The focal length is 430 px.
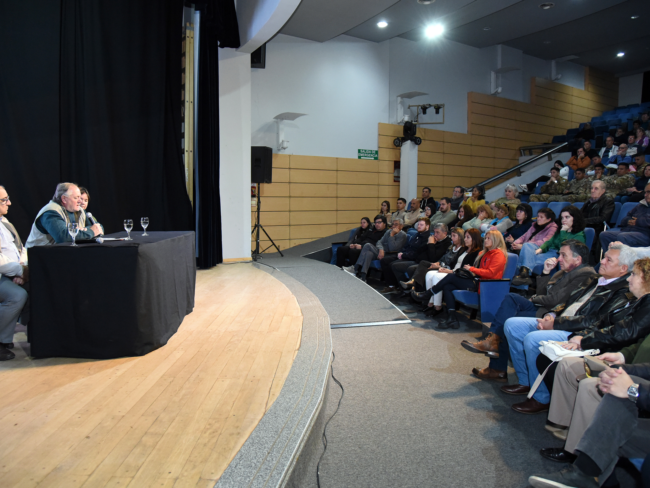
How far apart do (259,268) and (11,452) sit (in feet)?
14.1

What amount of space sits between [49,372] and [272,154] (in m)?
5.36

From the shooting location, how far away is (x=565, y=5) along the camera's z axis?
8238 millimetres

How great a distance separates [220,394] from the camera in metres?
2.05

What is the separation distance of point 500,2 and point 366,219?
4.90 metres

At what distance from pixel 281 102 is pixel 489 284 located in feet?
19.0

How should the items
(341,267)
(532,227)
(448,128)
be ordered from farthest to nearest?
(448,128) > (341,267) > (532,227)

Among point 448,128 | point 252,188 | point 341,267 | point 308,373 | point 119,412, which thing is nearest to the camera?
point 119,412

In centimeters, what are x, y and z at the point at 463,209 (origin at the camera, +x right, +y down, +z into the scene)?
(201, -49, 626)

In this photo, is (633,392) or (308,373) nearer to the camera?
(633,392)

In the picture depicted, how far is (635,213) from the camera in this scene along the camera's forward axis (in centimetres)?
439

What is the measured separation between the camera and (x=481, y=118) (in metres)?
10.8

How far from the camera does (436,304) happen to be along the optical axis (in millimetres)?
4129

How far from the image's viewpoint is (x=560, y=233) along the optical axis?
14.3ft

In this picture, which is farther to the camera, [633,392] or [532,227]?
[532,227]

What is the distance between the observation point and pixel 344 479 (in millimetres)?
1720

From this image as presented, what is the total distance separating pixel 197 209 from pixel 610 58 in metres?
12.2

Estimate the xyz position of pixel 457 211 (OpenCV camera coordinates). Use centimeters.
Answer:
(204, -50, 664)

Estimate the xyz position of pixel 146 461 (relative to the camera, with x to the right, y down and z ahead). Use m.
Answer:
(-0.63, 0.76, 1.51)

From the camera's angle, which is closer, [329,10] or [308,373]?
[308,373]

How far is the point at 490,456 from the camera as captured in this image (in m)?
1.87

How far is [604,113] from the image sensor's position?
39.8ft

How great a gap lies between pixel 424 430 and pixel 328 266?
171 inches
